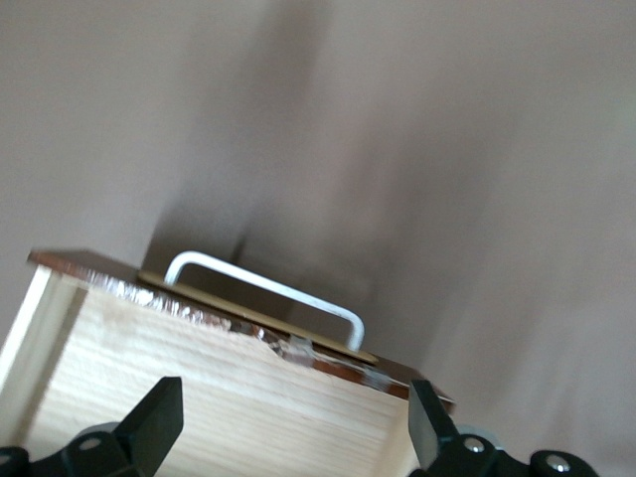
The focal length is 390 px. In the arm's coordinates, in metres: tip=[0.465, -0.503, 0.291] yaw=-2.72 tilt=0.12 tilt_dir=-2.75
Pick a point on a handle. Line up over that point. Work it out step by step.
Handle: at (267, 286)
Where the gripper would land: (283, 272)
Offset right in the image ≈ -0.016 m
Offset up in the image ≈ 0.013 m, ignoring height (the point only appears below the landing spot because of the viewpoint)
Image right, in the arm's axes = (cos(yaw), sin(yaw)) = (cos(-2.72), sin(-2.72)) = (-0.912, -0.409)
Image up, in the arm's axes = (-sin(yaw), cos(yaw)) = (0.409, -0.912)
Move = offset right · image right + offset up · image up = -0.016 · (-0.912, -0.409) + 0.013 · (0.409, -0.912) = (0.020, -0.005) m
Goal = tip + move = (0.465, -0.503) + (0.020, -0.005) = (0.485, -0.508) m
Distance to move = √(0.020² + (-0.005)²) = 0.021 m
Already lined up (within 0.02 m)? 0.021 ≥ 0.02, so no
